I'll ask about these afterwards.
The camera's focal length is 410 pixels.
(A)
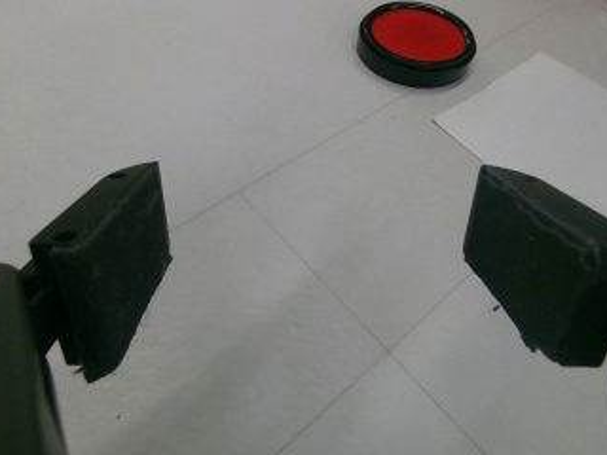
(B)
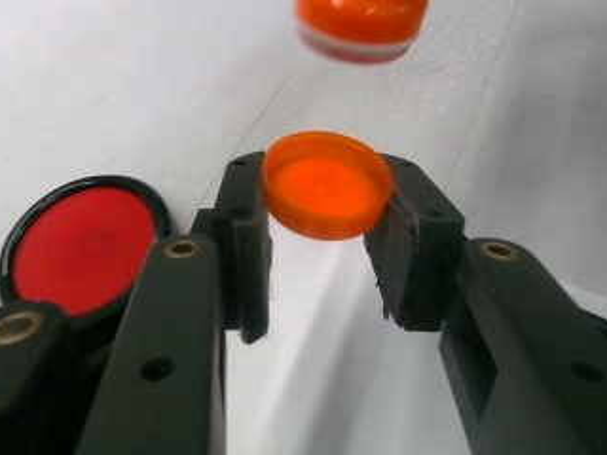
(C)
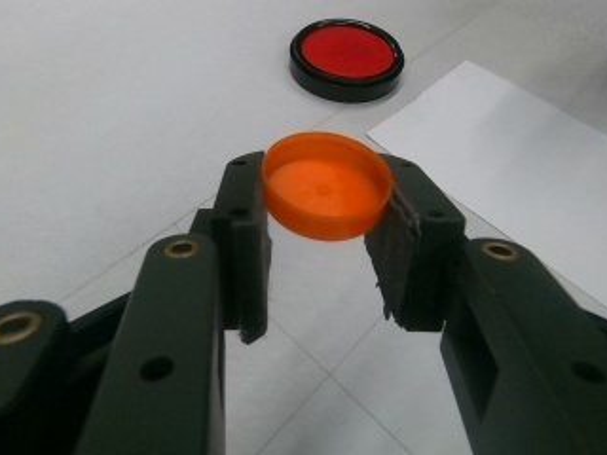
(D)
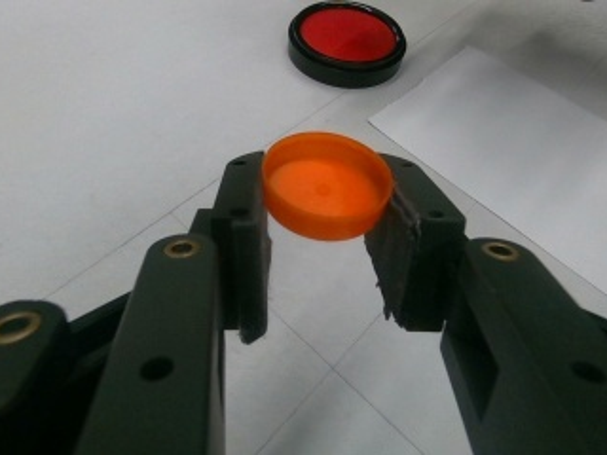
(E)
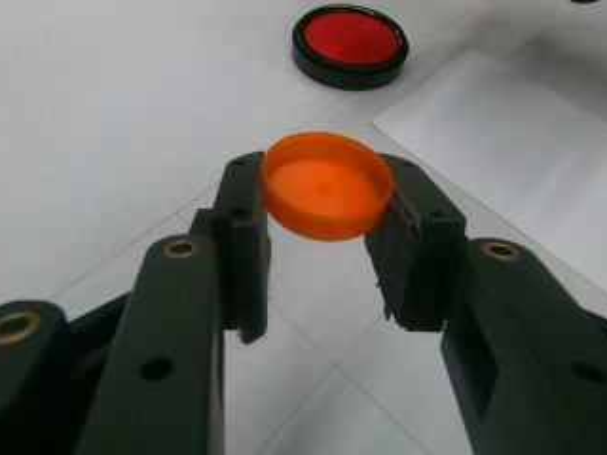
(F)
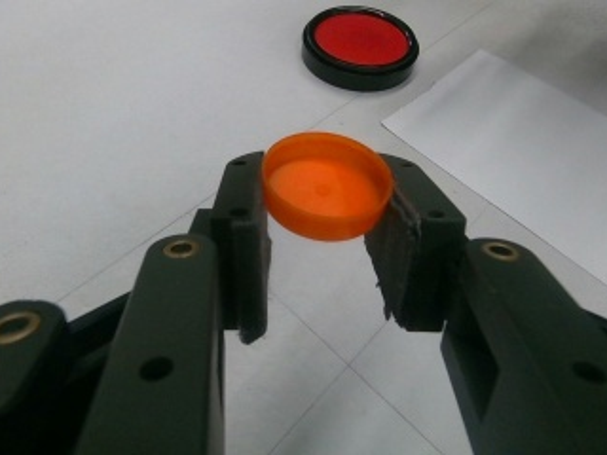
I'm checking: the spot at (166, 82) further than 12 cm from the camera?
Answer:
yes
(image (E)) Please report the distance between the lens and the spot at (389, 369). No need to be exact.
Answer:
15 cm
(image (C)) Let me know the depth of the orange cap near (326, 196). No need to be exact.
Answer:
9 cm
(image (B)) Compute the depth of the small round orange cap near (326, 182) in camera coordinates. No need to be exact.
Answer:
9 cm
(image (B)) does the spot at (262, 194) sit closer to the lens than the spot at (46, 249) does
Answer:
yes
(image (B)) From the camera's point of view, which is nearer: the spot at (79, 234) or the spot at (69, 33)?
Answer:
the spot at (79, 234)
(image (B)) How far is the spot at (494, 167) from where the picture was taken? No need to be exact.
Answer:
17 cm
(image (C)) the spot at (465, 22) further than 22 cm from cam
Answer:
yes
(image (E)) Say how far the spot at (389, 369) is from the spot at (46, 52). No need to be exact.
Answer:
25 cm
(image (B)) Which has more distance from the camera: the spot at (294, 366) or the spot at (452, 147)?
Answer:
the spot at (452, 147)
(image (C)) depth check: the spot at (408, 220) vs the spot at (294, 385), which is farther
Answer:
the spot at (294, 385)
